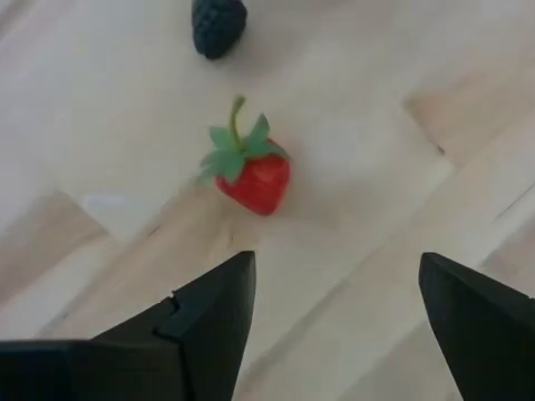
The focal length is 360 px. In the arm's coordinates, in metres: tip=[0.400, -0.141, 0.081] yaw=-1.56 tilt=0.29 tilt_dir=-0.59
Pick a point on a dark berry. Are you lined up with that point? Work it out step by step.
Dark berry: at (220, 26)
Going straight down, the gripper lands at: (305, 229)
Offset right in the picture: about -0.036 m
Offset up in the picture: about 0.086 m
Picture right, in the arm's axes = (cos(yaw), sin(yaw)) = (cos(-1.56), sin(-1.56)) = (0.011, -1.000)
Picture up, in the arm's axes = (-sin(yaw), cos(yaw)) = (1.000, 0.011)
Move = offset right * picture right + offset up * picture up = -0.036 * (0.011, -1.000) + 0.086 * (1.000, 0.011) = (0.086, 0.037) m
New position = tip + move = (0.400, -0.141) + (0.086, 0.037) = (0.486, -0.104) m
Length of the move = sqrt(0.086^2 + 0.037^2) = 0.094 m
Lined up (within 0.02 m)? 0.094 >= 0.02, so no
